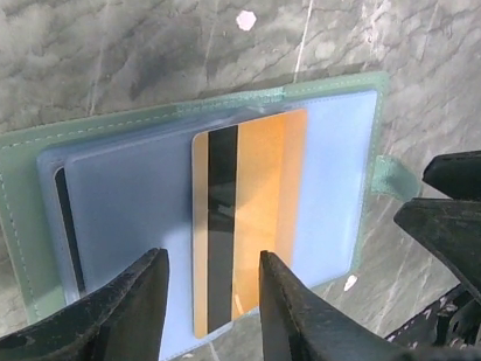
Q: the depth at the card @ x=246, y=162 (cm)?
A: around 16.4 centimeters
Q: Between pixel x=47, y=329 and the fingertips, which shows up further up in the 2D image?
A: the fingertips
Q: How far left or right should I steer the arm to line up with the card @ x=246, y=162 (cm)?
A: right: 0.4 centimeters
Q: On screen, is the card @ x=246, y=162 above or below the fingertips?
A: above
